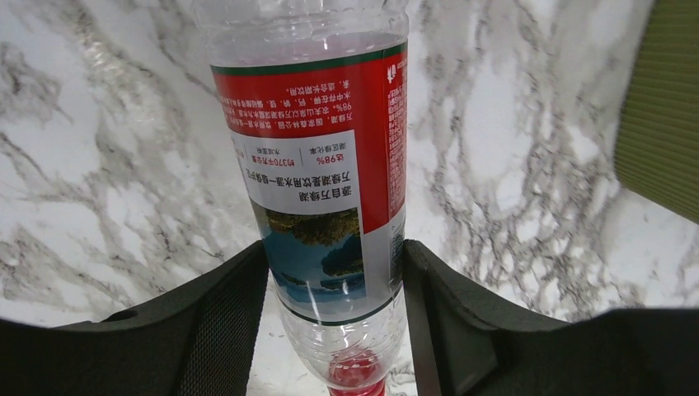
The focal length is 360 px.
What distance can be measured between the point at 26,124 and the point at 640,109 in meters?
0.358

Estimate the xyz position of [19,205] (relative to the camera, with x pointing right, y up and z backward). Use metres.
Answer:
(-0.167, -0.002, -0.177)

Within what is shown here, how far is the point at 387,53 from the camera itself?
90mm

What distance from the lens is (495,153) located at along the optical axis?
0.796ft

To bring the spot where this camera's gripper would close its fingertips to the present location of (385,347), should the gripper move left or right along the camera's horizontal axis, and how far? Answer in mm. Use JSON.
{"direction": "right", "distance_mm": 21}

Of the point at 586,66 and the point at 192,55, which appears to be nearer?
the point at 192,55

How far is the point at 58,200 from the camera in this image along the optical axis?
18.1 centimetres

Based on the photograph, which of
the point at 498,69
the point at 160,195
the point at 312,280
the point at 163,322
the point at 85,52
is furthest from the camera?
the point at 498,69

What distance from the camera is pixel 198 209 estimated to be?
0.203 meters

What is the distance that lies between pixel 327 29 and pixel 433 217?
186 millimetres

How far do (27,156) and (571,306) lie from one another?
0.428 m

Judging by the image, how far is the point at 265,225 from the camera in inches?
4.62

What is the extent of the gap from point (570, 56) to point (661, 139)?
0.083 metres

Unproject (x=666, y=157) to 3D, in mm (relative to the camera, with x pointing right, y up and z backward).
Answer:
(208, 30, -235)

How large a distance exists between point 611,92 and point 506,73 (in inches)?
3.58

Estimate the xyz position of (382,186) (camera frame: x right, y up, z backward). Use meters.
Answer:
(0.009, 0.005, -0.108)

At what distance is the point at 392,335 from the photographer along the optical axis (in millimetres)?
153

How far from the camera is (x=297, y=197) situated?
0.103 metres

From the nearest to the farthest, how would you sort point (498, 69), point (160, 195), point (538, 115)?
point (160, 195) < point (498, 69) < point (538, 115)

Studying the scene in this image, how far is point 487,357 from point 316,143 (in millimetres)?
63

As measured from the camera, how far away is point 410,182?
0.234 meters

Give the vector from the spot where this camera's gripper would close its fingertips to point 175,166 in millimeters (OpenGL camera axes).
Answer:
(-87, 38, -40)

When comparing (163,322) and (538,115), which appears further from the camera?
(538,115)

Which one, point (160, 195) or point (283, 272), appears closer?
point (283, 272)

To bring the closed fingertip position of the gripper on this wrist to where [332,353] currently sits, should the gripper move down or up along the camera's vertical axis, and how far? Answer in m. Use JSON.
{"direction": "down", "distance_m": 0.043}

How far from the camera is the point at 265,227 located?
0.387ft

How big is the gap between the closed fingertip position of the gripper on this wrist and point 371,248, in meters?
0.034
